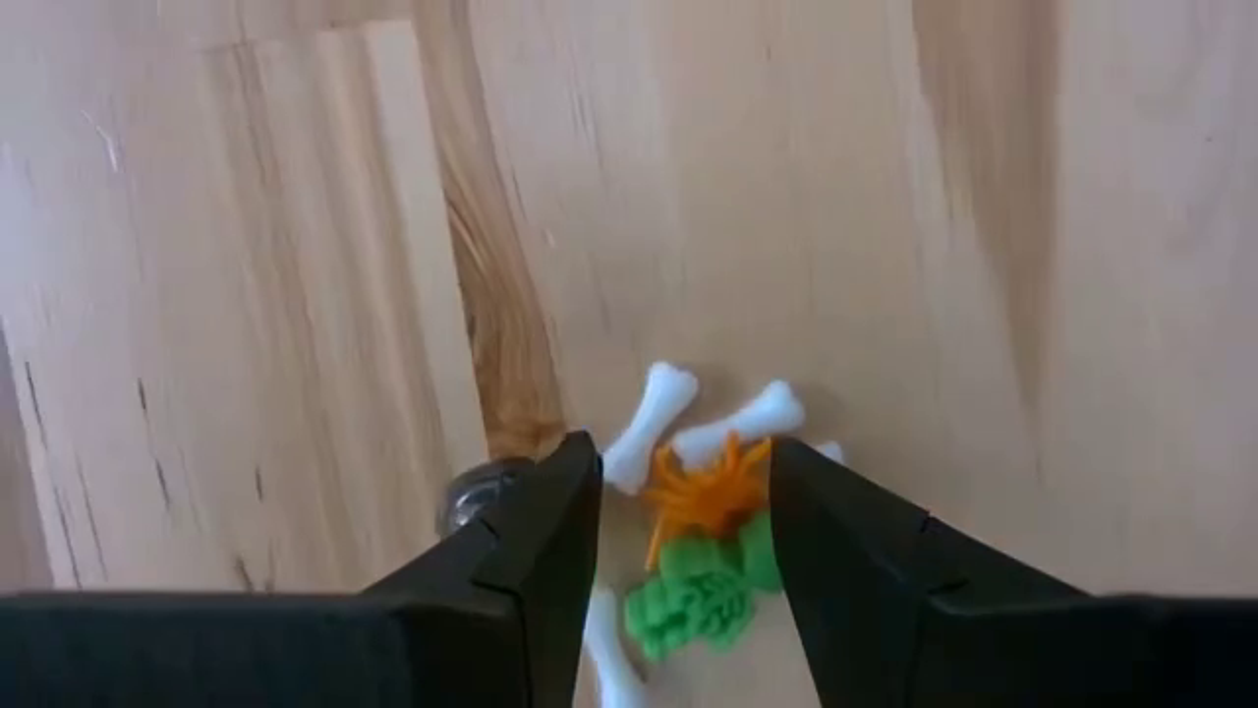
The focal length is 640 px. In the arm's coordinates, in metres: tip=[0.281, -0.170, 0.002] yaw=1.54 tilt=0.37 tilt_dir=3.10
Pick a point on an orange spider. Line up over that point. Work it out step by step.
Orange spider: pixel (704, 500)
Spot straight below the gripper: (687, 462)
Error right in the picture ≈ 0.003 m
Error up in the picture ≈ -0.007 m
Picture right, in the arm's axes = (cos(yaw), sin(yaw)) = (cos(1.54), sin(1.54)) = (0.031, 1.000)
Picture up, in the arm's axes = (-sin(yaw), cos(yaw)) = (-1.000, 0.031)
Move = error right × picture right + error up × picture up = 0.003 × (0.031, 1.000) + (-0.007) × (-1.000, 0.031) = (0.007, 0.003) m
Goal = tip + move = (0.281, -0.170) + (0.007, 0.003) = (0.288, -0.167) m
Length of the move = √(0.007² + 0.003²) = 0.008 m
Lined up to begin with (within 0.02 m)? 0.008 < 0.02, so yes
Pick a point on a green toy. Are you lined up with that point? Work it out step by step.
Green toy: pixel (692, 602)
Spot straight below the gripper: (687, 462)
Error right in the picture ≈ 0.000 m
Error up in the picture ≈ -0.025 m
Picture right, in the arm's axes = (cos(yaw), sin(yaw)) = (cos(1.54), sin(1.54)) = (0.031, 1.000)
Picture up, in the arm's axes = (-sin(yaw), cos(yaw)) = (-1.000, 0.031)
Move = error right × picture right + error up × picture up = 0.000 × (0.031, 1.000) + (-0.025) × (-1.000, 0.031) = (0.025, -0.001) m
Goal = tip + move = (0.281, -0.170) + (0.025, -0.001) = (0.306, -0.171) m
Length of the move = √(0.025² + (-0.001)²) = 0.025 m
Lined up (within 0.02 m)? 0.025 ≥ 0.02, so no
